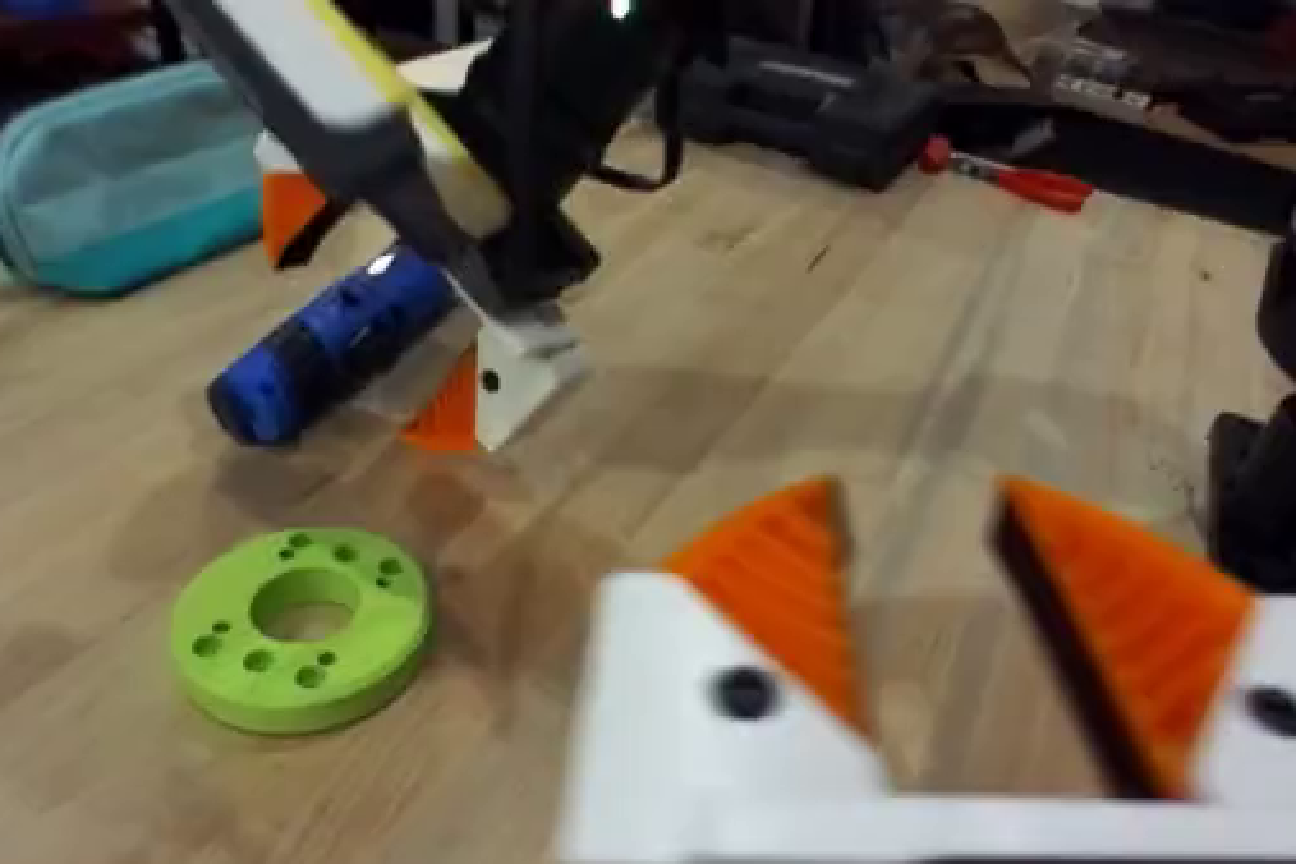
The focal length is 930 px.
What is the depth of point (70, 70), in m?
2.720
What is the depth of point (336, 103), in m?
0.262
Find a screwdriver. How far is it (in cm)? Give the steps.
Pixel: (338, 346)
Opposite edges: (299, 307), (359, 384)
Span in the image = sqrt((359 - 299)**2 + (384 - 307)**2) = 98 px
Real span ~ 4.8 cm
Distance = focal length * real span / span in the image = 930 * 4.8 / 98 = 45.6 cm
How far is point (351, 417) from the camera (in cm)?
46.9
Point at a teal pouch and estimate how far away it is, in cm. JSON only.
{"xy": [108, 175], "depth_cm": 52.4}
